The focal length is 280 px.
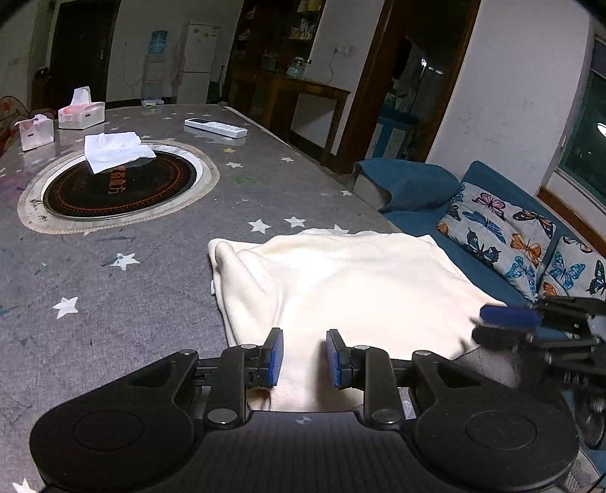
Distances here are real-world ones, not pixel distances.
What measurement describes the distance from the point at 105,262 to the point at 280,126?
10.782ft

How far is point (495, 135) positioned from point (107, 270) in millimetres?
1907

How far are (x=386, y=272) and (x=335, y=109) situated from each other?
2.50 m

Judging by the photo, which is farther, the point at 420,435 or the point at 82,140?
the point at 82,140

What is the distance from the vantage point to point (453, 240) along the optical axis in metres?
1.18

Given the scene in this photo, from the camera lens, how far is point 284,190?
0.38 m

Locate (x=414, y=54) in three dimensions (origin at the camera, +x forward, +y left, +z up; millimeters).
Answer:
(2670, -1417, 2752)

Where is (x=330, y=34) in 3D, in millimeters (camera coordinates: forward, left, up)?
(2072, -253, 2299)

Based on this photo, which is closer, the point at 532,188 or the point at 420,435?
the point at 420,435

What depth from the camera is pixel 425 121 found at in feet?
9.76

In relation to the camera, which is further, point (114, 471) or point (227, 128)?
point (227, 128)

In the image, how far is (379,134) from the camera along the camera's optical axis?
8.995 ft

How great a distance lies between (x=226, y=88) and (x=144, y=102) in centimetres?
380.0

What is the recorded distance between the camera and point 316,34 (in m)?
2.21

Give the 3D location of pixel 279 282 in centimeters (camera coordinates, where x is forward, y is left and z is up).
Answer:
(20.2, 1.8, -1.1)

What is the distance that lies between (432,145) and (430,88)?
7.130 ft

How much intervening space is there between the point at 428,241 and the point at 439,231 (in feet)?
3.31

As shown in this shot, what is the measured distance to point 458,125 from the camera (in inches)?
58.23

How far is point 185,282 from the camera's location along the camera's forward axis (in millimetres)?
211

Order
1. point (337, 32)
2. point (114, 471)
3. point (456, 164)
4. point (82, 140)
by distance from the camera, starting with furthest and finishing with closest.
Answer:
point (337, 32)
point (456, 164)
point (82, 140)
point (114, 471)

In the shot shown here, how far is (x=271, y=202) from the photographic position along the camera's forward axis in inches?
13.61

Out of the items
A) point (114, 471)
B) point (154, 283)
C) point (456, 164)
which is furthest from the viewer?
point (456, 164)

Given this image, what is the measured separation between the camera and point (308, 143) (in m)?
2.74
